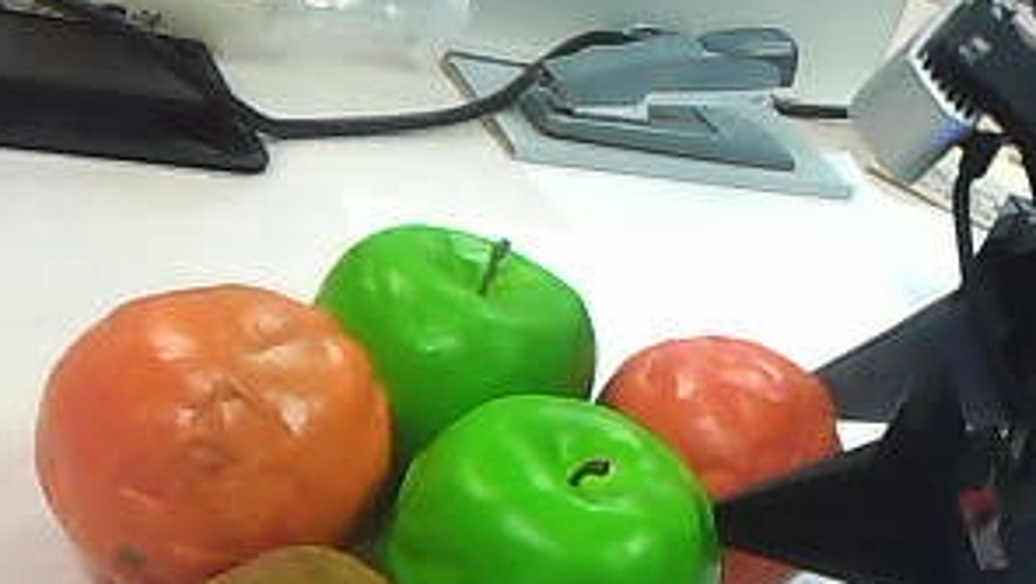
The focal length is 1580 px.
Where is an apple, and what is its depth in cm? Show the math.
Position in the image: (554, 550)
Edge pixels: (390, 574), (715, 546)
Size in pixels = √((715 - 390)² + (574 - 546)²) = 326 px
Real size ≈ 7.4 cm
Distance = focal length × real size / size in pixels = 1580 × 7.4 / 326 = 35.9 cm
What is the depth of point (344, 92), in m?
0.648
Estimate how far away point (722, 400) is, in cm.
42.0
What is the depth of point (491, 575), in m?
0.342
